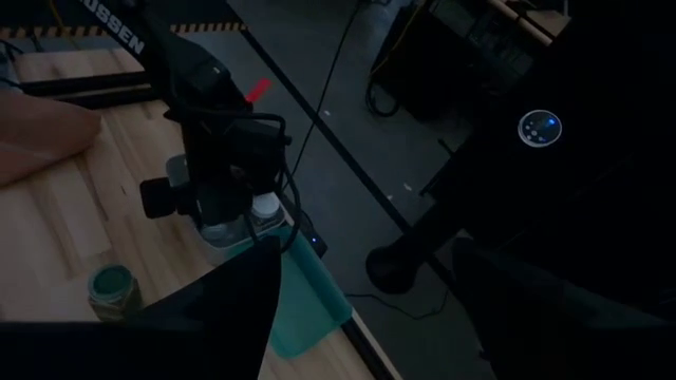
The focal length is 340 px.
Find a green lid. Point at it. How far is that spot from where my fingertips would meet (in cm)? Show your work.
Where the fingertips would meet: pixel (374, 250), depth ≈ 10.9 cm
Green lid: pixel (111, 280), depth ≈ 41.3 cm
Forward = object depth - fingertip depth = 41.3 - 10.9 = 30.4 cm
Right of the fingertips ≈ -28.9 cm
Down from the fingertips ≈ 8.9 cm
Straight-line distance = sqrt(forward^2 + right^2 + down^2) = sqrt(30.4^2 + (-28.9)^2 + 8.9^2) = 42.9 cm
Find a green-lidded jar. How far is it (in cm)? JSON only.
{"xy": [116, 302], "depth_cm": 40.8}
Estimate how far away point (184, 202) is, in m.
0.479
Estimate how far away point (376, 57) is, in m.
2.811
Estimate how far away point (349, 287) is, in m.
1.584
